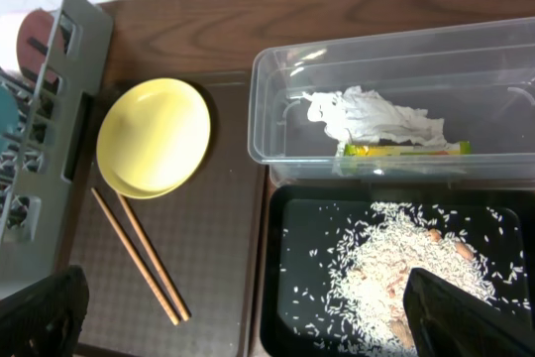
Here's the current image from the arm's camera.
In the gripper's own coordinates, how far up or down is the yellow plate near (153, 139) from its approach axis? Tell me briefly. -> Move 0.078 metres down.
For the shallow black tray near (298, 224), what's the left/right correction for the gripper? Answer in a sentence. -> In the left-right direction, the shallow black tray near (298, 224) is displaced from the claw by 0.067 metres right.
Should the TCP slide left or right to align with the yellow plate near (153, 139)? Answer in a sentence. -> To line up with the yellow plate near (153, 139), the gripper must shift left.
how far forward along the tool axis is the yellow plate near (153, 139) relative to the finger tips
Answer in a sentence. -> The along-axis distance from the fingertips to the yellow plate near (153, 139) works out to 0.391 metres.
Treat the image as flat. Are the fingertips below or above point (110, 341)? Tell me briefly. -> In the image, the fingertips are above point (110, 341).
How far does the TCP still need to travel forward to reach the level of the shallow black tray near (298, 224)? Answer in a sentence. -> The fingertips would draw level with the shallow black tray near (298, 224) after a forward move of 0.261 metres.
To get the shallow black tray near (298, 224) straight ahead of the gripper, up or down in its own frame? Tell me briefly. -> Move down.
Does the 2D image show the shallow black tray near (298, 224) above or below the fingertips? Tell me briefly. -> In the 2D image, the shallow black tray near (298, 224) is above the fingertips.
